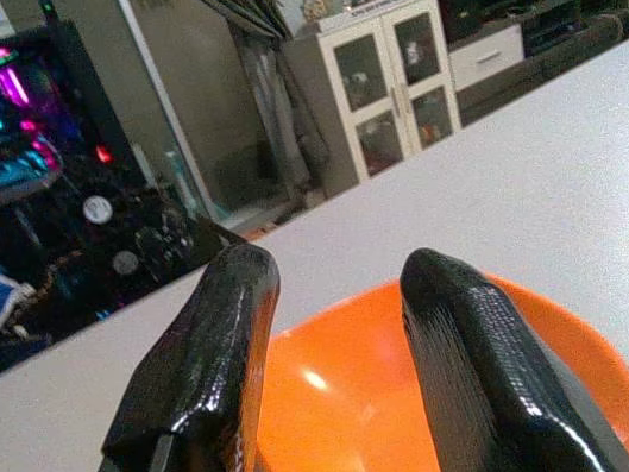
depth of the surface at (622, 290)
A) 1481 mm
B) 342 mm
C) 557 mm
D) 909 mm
B
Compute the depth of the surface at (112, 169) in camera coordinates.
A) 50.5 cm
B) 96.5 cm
B
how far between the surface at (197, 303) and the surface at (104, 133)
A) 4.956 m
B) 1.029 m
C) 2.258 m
B
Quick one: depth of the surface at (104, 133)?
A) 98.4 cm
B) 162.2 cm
A
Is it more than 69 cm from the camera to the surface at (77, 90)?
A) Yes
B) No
A
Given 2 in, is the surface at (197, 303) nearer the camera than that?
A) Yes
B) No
B
